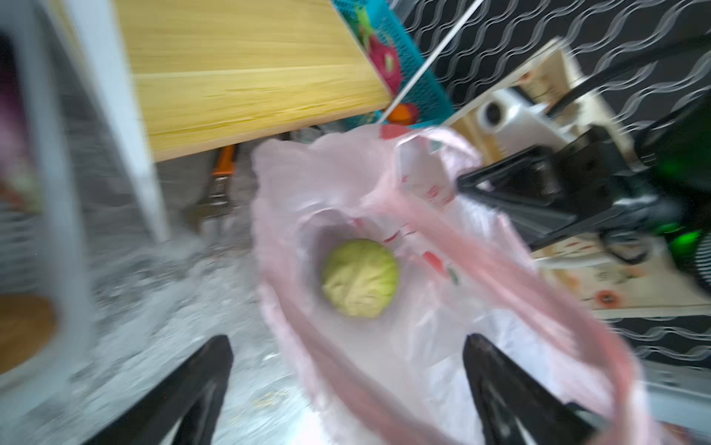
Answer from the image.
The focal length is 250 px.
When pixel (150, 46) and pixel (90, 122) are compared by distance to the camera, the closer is pixel (150, 46).
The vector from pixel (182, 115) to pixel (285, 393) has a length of 28.5 cm.
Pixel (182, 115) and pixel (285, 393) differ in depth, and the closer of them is pixel (182, 115).
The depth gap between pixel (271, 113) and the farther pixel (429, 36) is 44.1 cm.
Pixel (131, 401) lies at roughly 22.3 cm from the camera.
